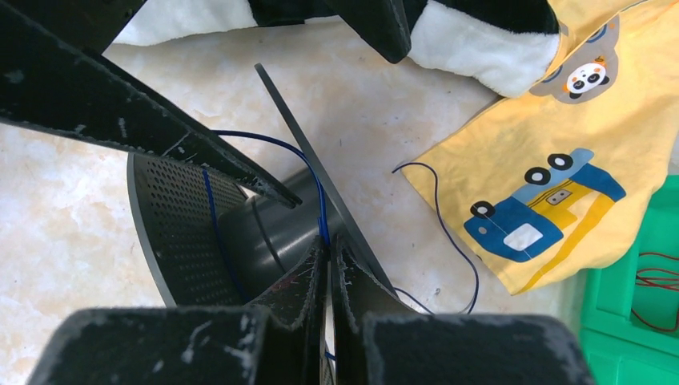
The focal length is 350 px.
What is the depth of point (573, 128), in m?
0.290
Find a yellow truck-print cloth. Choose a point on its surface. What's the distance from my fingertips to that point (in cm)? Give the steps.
Where the fingertips would meet: at (330, 243), depth: about 14.9 cm
Yellow truck-print cloth: at (550, 168), depth: about 27.6 cm
Ahead = object depth - fingertip depth = 27.6 - 14.9 = 12.7 cm
Right of the fingertips: about 17.3 cm
Down from the fingertips: about -4.2 cm
Total distance = sqrt(ahead^2 + right^2 + down^2) = sqrt(12.7^2 + 17.3^2 + (-4.2)^2) = 21.9 cm
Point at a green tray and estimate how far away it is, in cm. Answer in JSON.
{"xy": [630, 352], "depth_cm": 23.7}
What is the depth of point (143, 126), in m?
0.075
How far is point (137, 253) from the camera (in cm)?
31.6
